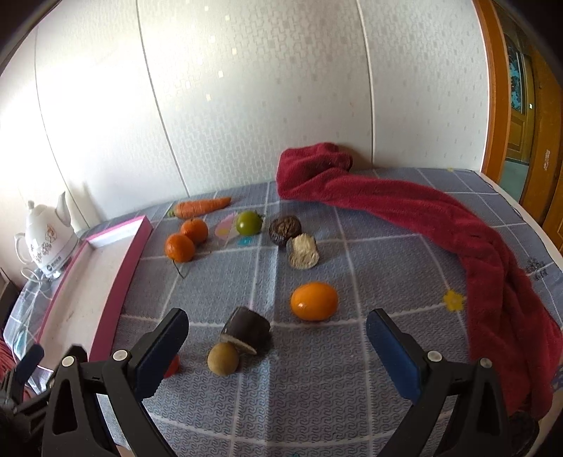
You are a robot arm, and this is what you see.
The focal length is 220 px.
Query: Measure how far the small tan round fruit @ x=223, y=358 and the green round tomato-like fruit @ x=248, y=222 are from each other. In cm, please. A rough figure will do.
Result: 17 cm.
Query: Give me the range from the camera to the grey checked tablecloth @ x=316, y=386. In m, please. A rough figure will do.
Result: 0.14 m.
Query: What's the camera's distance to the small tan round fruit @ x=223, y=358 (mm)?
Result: 147 mm.
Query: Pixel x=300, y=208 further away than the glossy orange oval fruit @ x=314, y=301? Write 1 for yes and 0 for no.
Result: 1
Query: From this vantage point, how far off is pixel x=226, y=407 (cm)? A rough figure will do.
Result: 13 cm.
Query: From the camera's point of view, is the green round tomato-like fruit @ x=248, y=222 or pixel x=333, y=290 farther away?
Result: The green round tomato-like fruit @ x=248, y=222.
